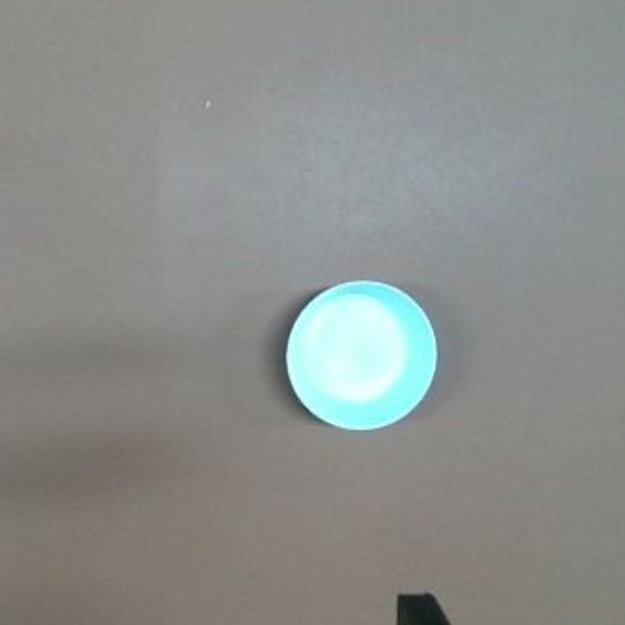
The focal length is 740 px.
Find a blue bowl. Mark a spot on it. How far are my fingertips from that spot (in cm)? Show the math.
Where the fingertips would meet: at (181, 608), depth ≈ 16.4 cm
Blue bowl: at (362, 357), depth ≈ 62.5 cm
Ahead = object depth − fingertip depth = 62.5 − 16.4 = 46.1 cm
Right of the fingertips ≈ 12.3 cm
Down from the fingertips ≈ -4.7 cm
Total distance = √(ahead² + right² + down²) = √(46.1² + 12.3² + (-4.7)²) = 47.9 cm
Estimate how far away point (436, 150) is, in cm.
60.8
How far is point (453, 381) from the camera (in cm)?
63.4
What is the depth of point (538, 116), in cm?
60.3
